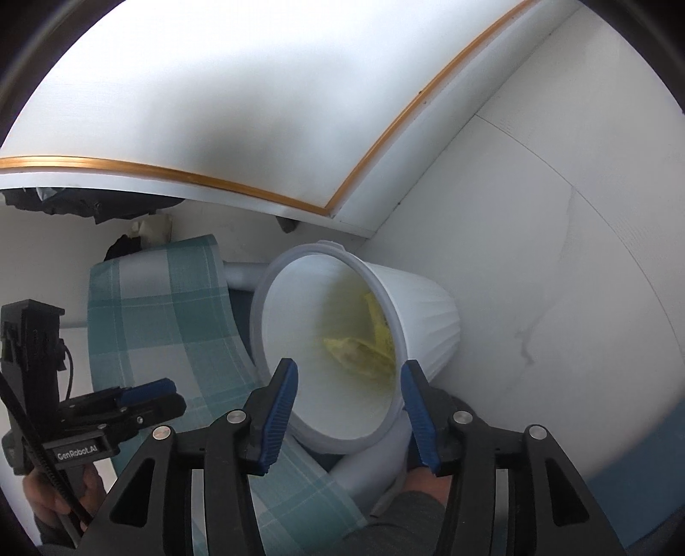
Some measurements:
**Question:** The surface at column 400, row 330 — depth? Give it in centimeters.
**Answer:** Roughly 17.0 cm from the viewpoint.

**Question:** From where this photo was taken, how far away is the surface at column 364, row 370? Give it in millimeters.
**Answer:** The camera is 365 mm from the surface at column 364, row 370.

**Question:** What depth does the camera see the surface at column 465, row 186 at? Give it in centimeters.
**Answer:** Roughly 34.3 cm.

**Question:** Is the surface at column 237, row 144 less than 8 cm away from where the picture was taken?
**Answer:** Nope

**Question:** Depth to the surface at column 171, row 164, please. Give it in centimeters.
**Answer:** I'd estimate 17.1 cm.

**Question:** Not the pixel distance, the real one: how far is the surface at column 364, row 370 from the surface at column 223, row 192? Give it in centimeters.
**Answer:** Around 29.1 cm, point to point.

